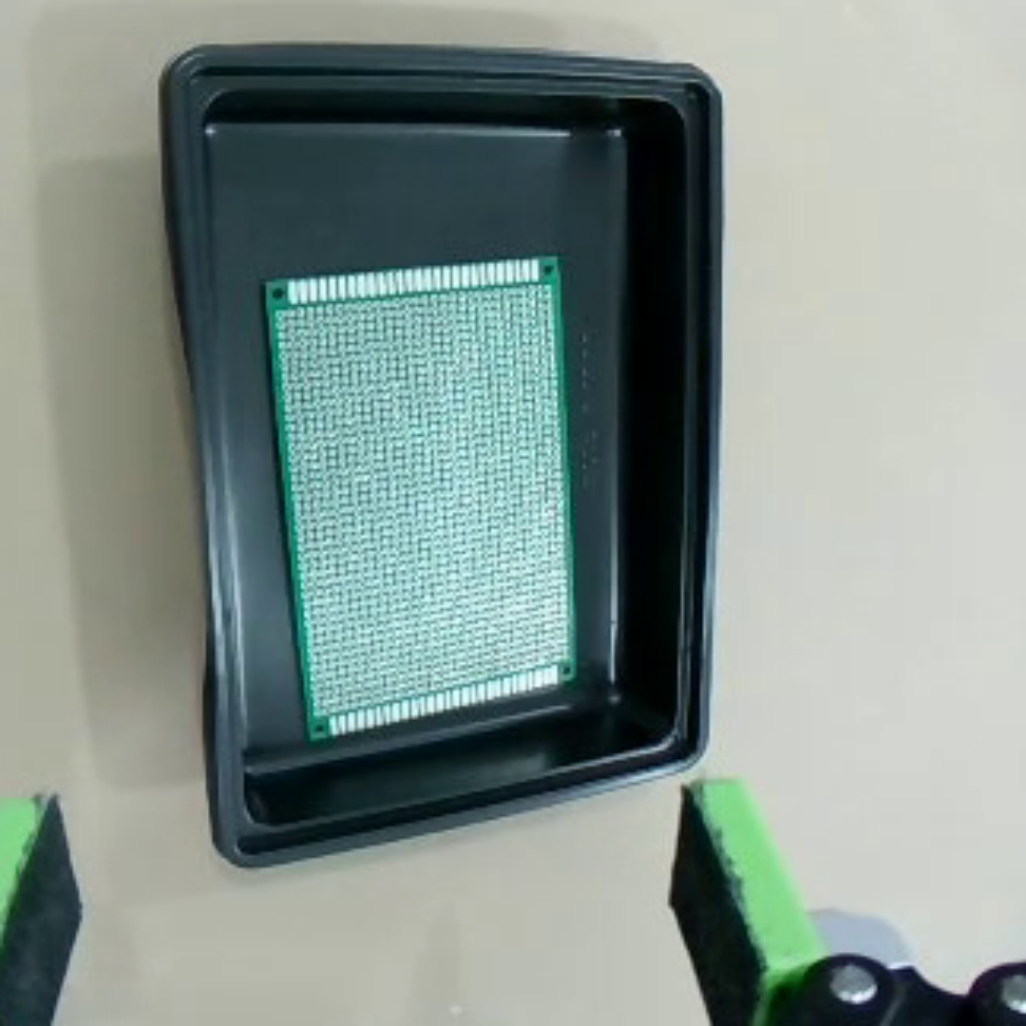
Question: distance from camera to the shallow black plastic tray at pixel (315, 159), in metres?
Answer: 0.270

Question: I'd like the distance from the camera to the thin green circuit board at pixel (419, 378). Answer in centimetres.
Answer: 28.9

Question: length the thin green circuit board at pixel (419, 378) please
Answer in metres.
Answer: 0.118

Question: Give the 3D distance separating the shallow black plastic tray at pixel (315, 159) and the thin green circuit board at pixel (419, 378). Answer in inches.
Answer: 2.4

